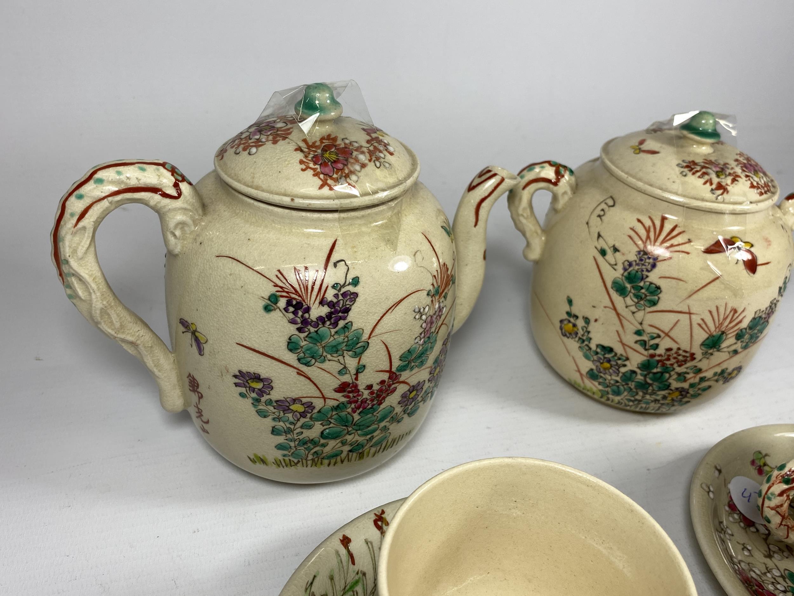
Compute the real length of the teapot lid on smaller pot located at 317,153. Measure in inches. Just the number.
3.2
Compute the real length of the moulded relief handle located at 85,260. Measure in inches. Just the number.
4.1
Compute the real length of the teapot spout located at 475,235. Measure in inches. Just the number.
3.2
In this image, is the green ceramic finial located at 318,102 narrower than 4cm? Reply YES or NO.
YES
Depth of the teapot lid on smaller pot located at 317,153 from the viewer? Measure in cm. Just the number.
40.7
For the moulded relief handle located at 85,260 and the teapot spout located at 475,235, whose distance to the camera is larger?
teapot spout
